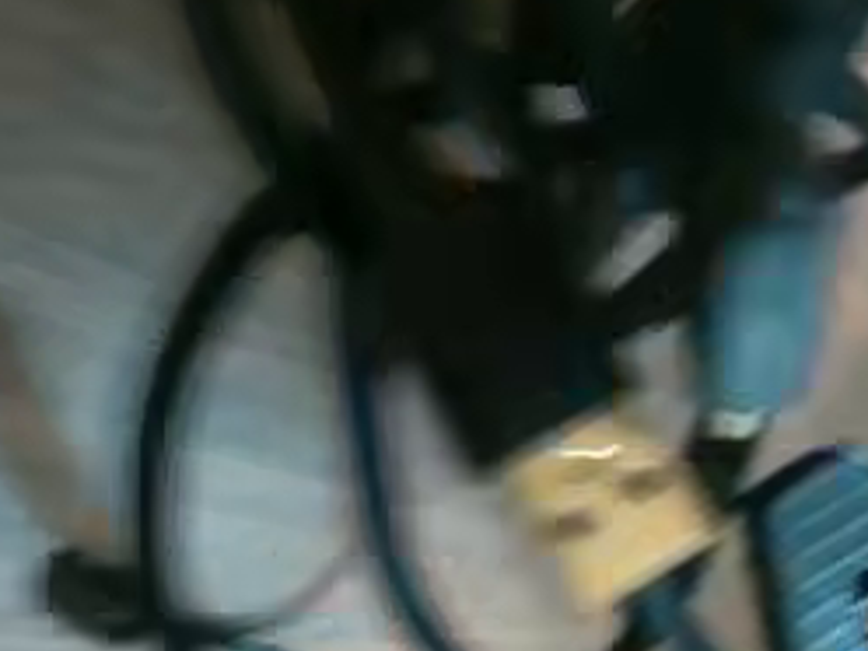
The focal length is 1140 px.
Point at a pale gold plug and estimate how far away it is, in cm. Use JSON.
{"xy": [617, 516], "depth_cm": 8.6}
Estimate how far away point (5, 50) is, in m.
0.111
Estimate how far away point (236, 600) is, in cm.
21.5
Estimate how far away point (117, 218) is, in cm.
13.3
